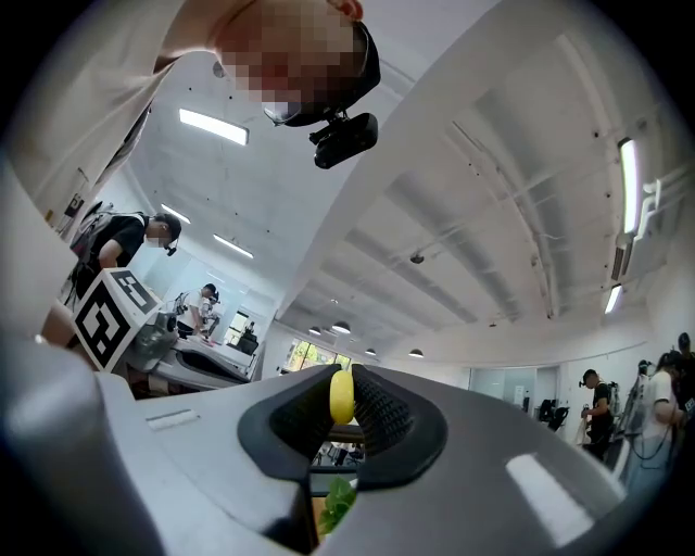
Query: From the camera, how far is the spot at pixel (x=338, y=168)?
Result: About 2.15m.
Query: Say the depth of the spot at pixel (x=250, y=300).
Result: About 4.62m.
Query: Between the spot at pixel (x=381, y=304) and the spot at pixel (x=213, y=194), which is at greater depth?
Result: The spot at pixel (x=381, y=304).
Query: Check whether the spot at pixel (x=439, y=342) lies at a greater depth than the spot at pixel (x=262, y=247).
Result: Yes.
